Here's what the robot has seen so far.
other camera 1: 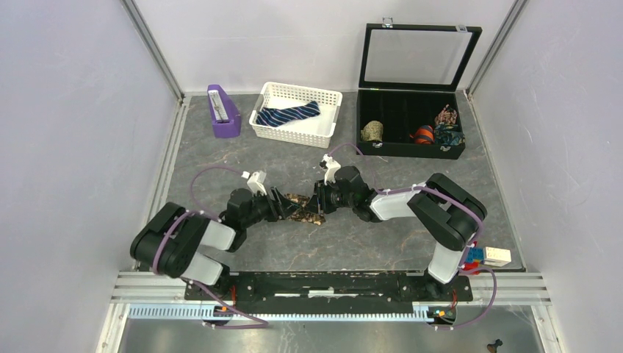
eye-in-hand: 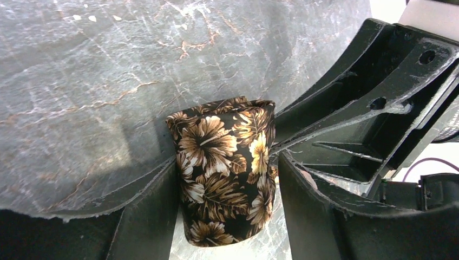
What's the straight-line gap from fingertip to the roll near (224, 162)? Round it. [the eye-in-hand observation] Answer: 3 centimetres.
